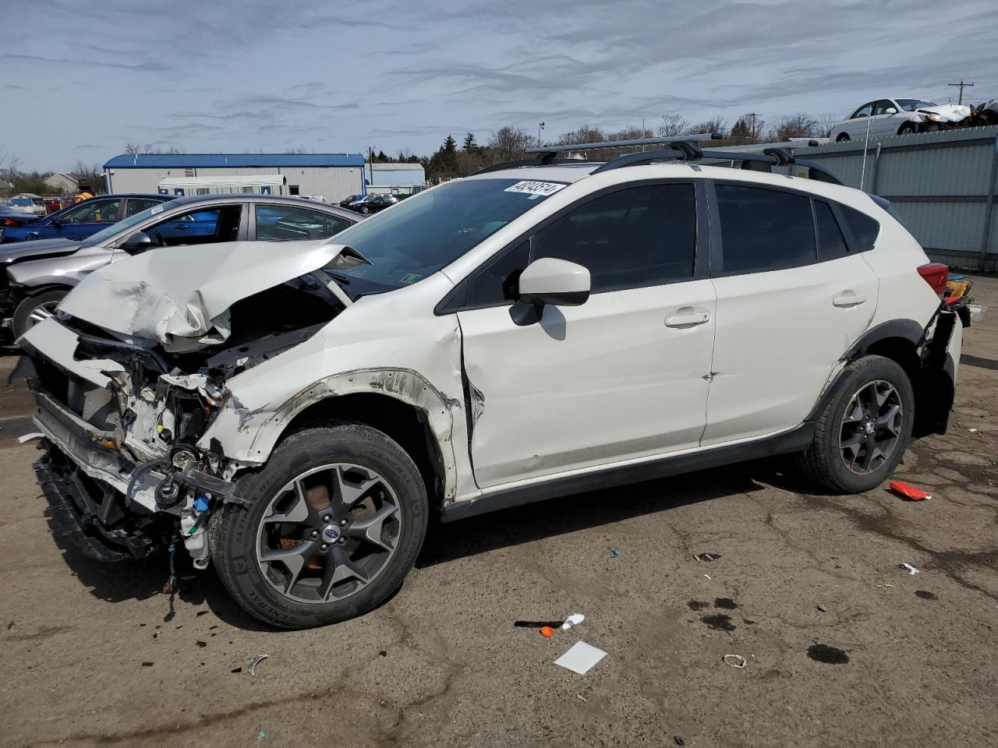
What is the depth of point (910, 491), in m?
4.840
